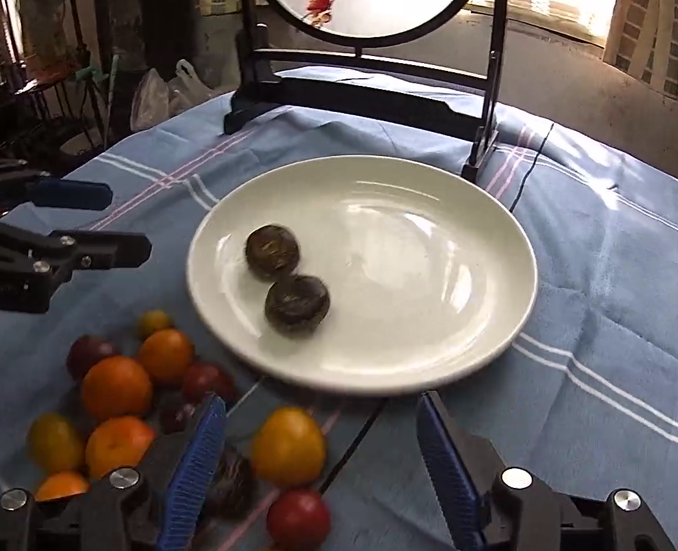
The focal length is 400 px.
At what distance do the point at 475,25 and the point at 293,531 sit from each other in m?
1.169

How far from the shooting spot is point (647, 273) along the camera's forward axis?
1.009 feet

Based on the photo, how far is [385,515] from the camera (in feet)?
0.571

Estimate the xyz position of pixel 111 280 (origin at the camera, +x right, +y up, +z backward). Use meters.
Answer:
(-0.191, -0.002, -0.300)

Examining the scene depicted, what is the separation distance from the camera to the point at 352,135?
499 mm

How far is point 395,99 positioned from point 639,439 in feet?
1.439

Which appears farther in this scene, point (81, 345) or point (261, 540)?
point (81, 345)

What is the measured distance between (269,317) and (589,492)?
0.226m

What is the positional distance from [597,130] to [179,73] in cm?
131.1

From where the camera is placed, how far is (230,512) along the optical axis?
0.174m

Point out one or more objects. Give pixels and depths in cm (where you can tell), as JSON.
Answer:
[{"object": "dark brown fruit", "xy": [233, 485], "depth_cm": 16.8}, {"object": "yellow fruit", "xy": [288, 446], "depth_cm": 17.6}, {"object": "thin black cable", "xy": [353, 448]}]

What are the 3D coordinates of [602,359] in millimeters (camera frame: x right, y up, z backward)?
(193, -58, -242)

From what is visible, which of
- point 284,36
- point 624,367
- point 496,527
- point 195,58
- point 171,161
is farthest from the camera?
point 195,58

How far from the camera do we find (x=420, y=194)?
36.0 centimetres

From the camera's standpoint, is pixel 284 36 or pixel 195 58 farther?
pixel 195 58

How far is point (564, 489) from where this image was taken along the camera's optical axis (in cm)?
17.6

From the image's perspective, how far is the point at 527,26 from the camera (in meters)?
0.823

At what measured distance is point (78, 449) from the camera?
0.174 meters
